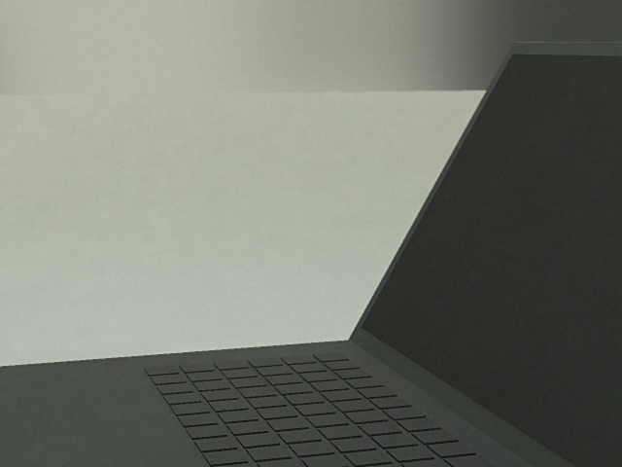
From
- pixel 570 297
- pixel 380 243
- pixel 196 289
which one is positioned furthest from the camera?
pixel 380 243

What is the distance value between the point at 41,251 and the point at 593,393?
2.414 feet

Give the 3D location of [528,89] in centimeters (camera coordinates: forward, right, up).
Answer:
(71.1, 12.0, 8.0)

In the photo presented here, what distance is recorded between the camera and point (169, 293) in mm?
962

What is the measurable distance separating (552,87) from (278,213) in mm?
739

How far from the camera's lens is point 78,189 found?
1.649m

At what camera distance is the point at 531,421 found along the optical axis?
0.546 meters

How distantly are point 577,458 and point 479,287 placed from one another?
0.155 m

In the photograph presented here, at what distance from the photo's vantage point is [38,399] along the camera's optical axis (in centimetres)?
63.4

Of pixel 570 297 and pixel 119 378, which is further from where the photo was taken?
pixel 119 378

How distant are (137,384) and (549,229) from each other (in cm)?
22.4

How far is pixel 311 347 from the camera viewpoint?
73.8 cm

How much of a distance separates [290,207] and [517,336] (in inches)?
34.41

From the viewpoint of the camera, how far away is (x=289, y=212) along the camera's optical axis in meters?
1.412

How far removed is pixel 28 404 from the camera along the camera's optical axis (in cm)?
62.6

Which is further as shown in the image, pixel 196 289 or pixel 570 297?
pixel 196 289

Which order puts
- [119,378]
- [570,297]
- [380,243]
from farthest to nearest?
[380,243] > [119,378] > [570,297]

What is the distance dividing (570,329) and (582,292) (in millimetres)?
18

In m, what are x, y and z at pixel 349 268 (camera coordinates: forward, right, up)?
(1.065, 0.032, -0.029)

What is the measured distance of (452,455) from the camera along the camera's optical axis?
542 millimetres

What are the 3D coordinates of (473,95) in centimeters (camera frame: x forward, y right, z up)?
(435.3, 55.3, 46.7)

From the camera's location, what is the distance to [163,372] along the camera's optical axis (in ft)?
2.235
